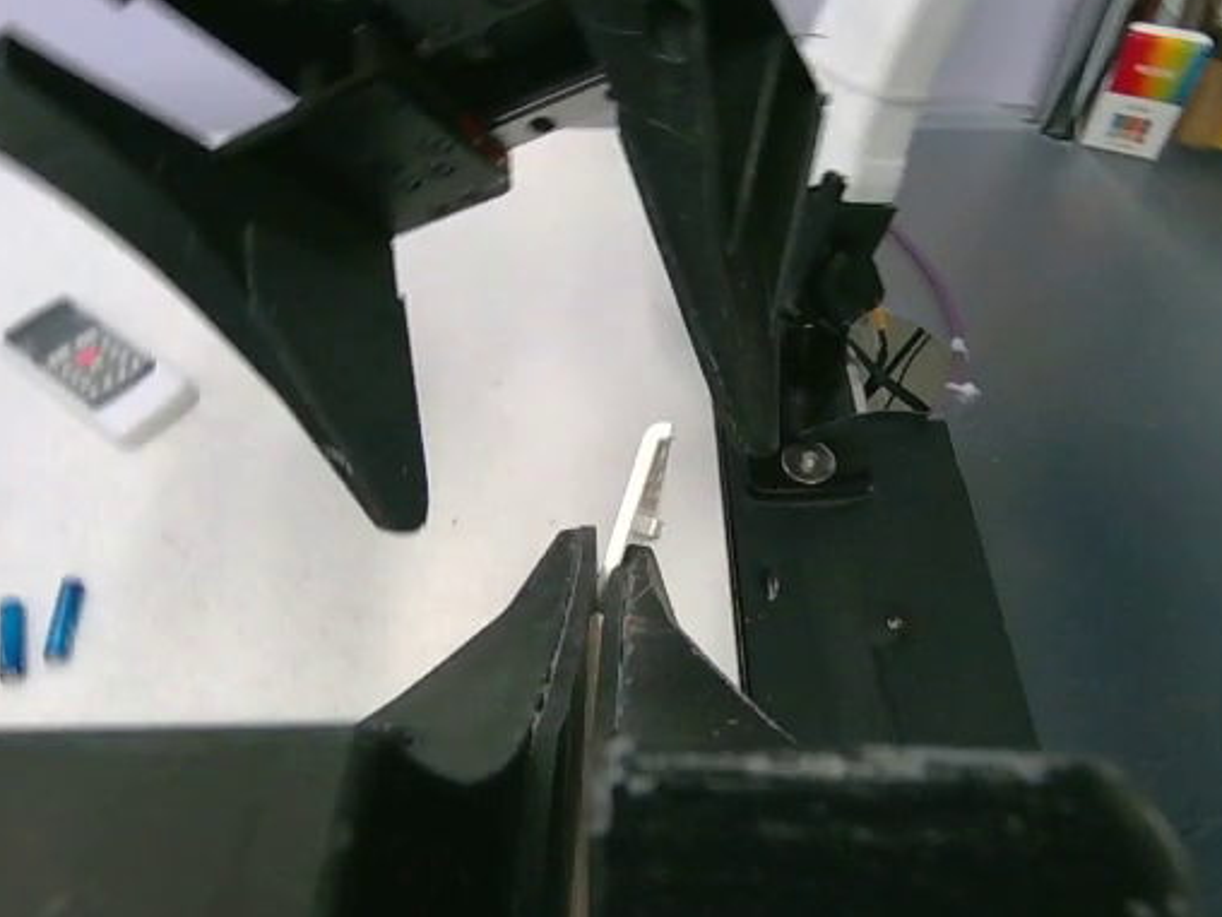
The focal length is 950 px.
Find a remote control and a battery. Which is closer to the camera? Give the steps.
Remote control: pixel (116, 388), depth ≈ 55.7 cm
Battery: pixel (13, 617), depth ≈ 47.3 cm
Comparison: 47.3 < 55.7
Closer to the camera: battery
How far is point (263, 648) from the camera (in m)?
0.47
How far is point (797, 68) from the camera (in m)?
0.19
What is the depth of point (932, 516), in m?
0.52
